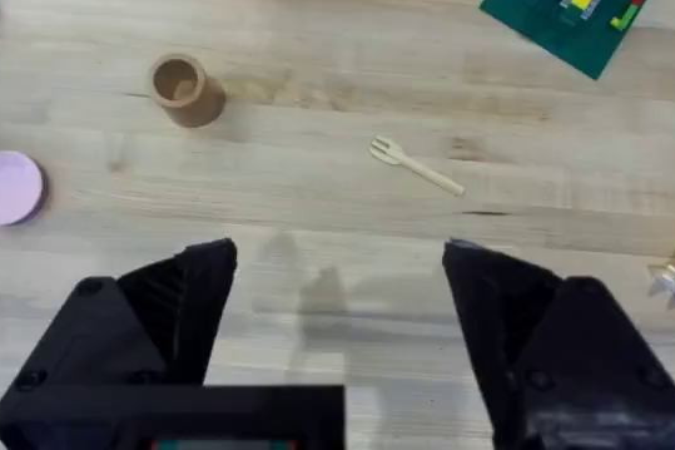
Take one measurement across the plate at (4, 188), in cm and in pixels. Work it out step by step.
Actual span ≈ 7.9 cm
Edge pixels: (5, 151), (5, 225)
Span in the image = 225 - 151 = 74 px
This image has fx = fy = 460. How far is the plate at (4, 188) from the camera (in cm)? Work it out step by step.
Distance = focal length × actual span / span in the image = 460 × 7.9 / 74 = 49.1 cm
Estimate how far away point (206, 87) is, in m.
0.459
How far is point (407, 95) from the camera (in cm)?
51.8
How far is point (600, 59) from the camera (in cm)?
53.2
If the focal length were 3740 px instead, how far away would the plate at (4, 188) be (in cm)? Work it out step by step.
Distance = focal length × actual span / span in the image = 3740 × 7.9 / 74 = 399.3 cm
